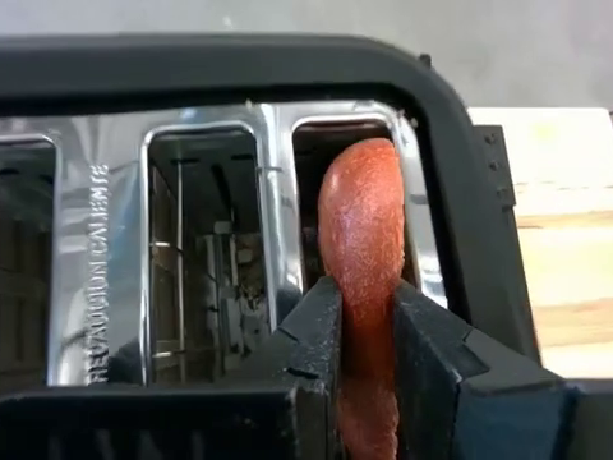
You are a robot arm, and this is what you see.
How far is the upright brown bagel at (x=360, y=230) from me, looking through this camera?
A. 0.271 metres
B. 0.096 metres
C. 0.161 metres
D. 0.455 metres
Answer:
B
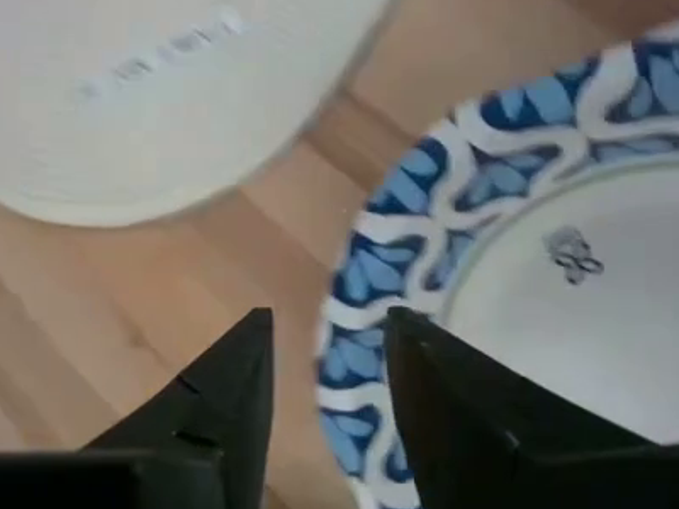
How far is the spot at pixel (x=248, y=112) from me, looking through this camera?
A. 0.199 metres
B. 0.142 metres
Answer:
A
